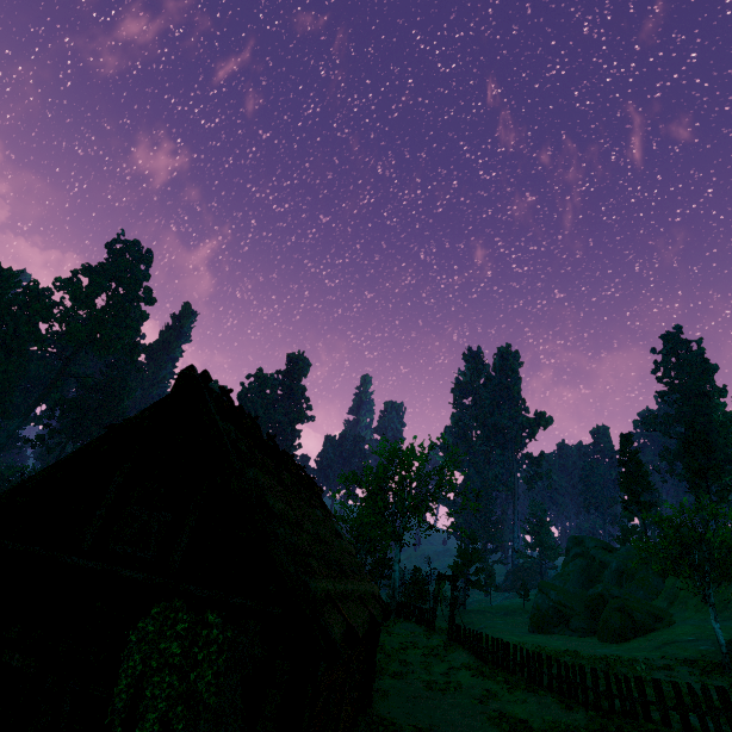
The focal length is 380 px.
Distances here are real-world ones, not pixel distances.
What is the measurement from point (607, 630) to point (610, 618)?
1084 mm

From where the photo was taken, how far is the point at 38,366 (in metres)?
77.6

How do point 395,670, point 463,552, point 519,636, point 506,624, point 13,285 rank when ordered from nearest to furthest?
point 395,670
point 519,636
point 506,624
point 463,552
point 13,285

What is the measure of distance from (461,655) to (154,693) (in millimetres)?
20452

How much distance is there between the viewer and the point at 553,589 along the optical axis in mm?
42210

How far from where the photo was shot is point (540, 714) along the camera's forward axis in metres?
14.0

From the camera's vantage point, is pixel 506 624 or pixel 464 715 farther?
pixel 506 624

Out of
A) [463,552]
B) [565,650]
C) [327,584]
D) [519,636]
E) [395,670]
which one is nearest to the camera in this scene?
[327,584]

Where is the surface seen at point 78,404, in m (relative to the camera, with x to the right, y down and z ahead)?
(-51.36, 6.96, 68.65)

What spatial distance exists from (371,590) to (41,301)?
8661cm

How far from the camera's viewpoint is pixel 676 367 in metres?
71.2

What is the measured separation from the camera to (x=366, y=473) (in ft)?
112

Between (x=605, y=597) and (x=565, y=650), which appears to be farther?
(x=605, y=597)

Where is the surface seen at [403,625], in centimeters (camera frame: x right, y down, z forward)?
(281, 1929, 2832)

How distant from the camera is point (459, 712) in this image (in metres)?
15.1

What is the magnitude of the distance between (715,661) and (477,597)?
6175 centimetres

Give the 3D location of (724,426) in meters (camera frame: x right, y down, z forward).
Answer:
(59.06, 9.96, 62.24)

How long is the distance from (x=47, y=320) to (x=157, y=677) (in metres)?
80.0

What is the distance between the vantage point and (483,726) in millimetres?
14002

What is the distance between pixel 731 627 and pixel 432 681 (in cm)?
3109

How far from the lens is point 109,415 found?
70791 millimetres

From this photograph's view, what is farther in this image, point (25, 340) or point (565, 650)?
point (25, 340)

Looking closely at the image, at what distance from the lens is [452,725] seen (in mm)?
14341
